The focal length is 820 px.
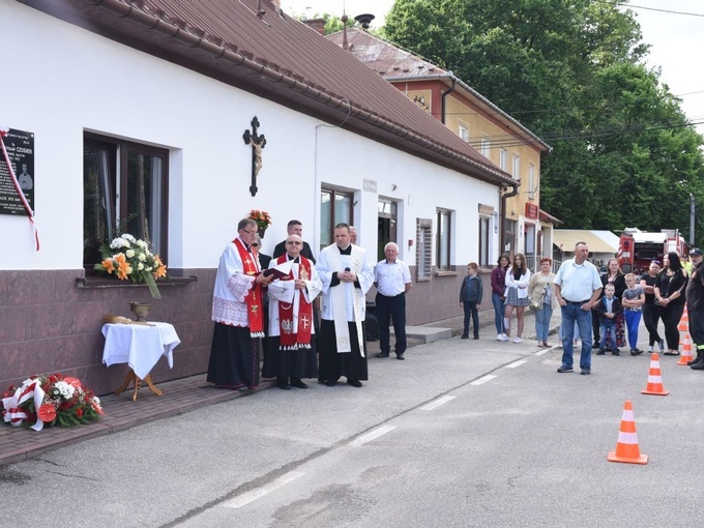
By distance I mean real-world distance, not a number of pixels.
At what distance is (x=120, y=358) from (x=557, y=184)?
38205mm

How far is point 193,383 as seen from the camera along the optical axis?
376 inches

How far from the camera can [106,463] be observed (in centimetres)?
611

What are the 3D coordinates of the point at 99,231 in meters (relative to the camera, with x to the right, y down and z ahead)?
(-2.78, -0.36, 9.01)

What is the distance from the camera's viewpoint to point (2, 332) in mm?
7209

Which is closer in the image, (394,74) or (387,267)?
(387,267)

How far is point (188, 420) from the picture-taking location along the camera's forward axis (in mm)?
7730

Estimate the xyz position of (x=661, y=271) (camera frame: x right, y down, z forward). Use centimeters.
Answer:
(541, 14, 1443)

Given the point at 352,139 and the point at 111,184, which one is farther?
the point at 352,139

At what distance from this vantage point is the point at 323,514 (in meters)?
5.10

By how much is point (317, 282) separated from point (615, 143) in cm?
4335

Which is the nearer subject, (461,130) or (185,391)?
(185,391)

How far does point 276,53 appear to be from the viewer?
44.8ft

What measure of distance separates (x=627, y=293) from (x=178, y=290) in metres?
8.34

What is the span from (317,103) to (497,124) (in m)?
20.3

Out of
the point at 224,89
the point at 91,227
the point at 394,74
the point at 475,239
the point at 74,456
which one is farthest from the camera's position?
the point at 394,74

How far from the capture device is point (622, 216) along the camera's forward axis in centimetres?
5002

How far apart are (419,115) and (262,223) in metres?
11.6

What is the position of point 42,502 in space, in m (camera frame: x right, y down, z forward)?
(-1.95, 1.51, 5.16)

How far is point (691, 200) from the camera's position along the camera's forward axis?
49033 mm

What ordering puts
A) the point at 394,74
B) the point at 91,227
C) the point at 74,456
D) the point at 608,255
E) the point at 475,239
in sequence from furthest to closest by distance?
the point at 608,255 > the point at 394,74 > the point at 475,239 > the point at 91,227 > the point at 74,456

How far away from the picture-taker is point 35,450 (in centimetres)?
619

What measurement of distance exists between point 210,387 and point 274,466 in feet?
10.5
